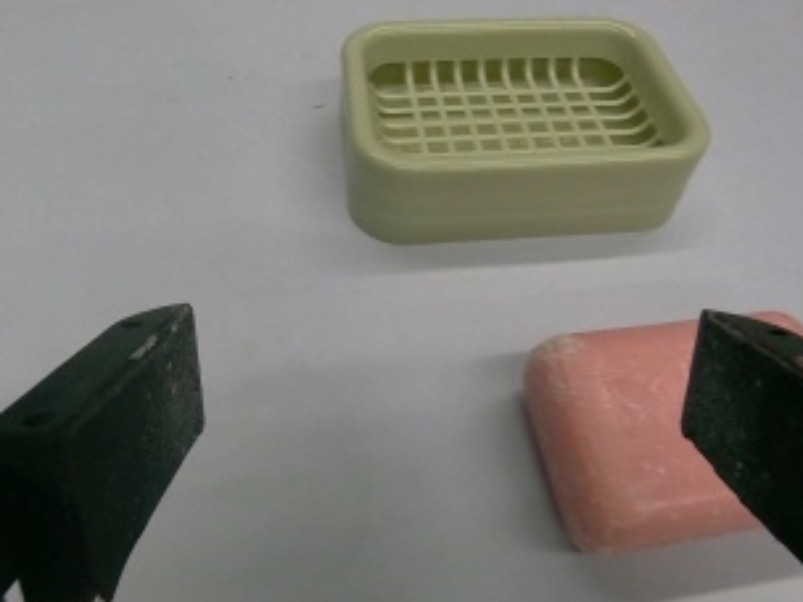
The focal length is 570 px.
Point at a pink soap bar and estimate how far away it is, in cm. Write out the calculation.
Location: (640, 492)
Endpoints: (600, 331), (665, 543)
Apparent size = √((665 − 600)² + (543 − 331)²) = 222 px
True size ≈ 5.1 cm
Depth = focal length × true size / apparent size = 570 × 5.1 / 222 = 13.1 cm
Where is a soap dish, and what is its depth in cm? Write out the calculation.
Location: (526, 130)
Endpoints: (344, 133), (706, 127)
Apparent size = √((706 − 344)² + (133 − 127)²) = 362 px
True size ≈ 12.1 cm
Depth = focal length × true size / apparent size = 570 × 12.1 / 362 = 19.1 cm
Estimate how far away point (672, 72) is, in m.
0.21
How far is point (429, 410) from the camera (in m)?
0.17
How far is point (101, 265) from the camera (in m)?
0.19
